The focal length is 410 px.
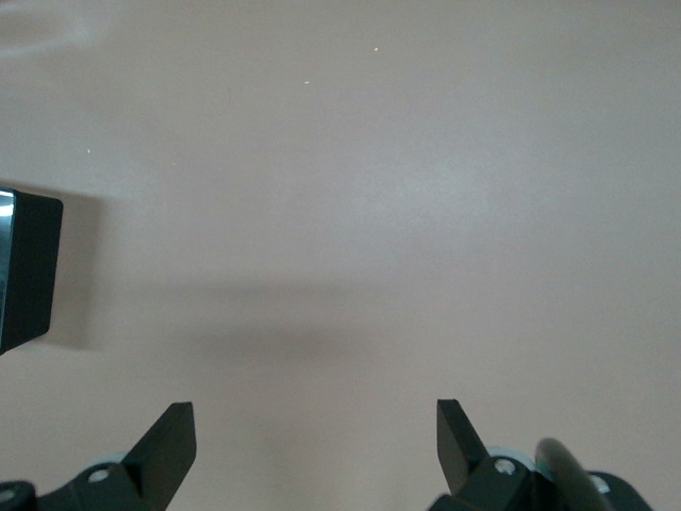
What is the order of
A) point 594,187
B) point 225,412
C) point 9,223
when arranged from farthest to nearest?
point 225,412, point 594,187, point 9,223

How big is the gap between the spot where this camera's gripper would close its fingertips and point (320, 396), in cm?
51.2

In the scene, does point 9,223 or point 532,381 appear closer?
point 9,223

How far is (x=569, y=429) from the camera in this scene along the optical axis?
63.0 cm

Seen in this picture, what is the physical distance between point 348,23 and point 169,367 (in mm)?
601

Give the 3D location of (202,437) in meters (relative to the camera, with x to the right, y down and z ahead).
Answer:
(-0.229, 0.293, 0.666)

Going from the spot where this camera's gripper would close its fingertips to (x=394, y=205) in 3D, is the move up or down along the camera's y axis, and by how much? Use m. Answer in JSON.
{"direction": "up", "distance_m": 0.137}

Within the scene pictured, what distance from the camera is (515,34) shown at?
1.943ft

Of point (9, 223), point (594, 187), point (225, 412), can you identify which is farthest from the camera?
point (225, 412)

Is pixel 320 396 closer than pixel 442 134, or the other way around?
pixel 442 134

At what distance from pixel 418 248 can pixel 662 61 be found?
1.425ft

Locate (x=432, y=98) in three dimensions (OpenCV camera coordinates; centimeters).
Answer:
(13.2, -23.5, 60.7)

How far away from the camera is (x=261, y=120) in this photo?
2.049 ft

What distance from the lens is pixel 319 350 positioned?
0.65 m

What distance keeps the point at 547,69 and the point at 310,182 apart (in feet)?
1.26

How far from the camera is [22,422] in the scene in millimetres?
683

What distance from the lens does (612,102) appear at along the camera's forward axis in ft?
1.94

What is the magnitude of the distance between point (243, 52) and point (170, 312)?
1.371 feet

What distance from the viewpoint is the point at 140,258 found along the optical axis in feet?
2.14

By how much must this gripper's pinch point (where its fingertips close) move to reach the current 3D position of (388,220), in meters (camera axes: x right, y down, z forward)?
(0.080, -0.115, 0.460)

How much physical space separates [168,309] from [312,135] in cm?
35.5

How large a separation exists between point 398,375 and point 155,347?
0.39 metres

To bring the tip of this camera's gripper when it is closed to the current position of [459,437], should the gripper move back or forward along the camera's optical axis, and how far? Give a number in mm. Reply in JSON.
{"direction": "back", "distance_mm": 42}

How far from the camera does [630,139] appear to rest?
0.59 metres

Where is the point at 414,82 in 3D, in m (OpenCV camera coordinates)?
(0.105, -0.258, 0.607)

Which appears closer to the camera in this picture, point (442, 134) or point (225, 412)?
point (442, 134)

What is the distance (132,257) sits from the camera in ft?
2.14
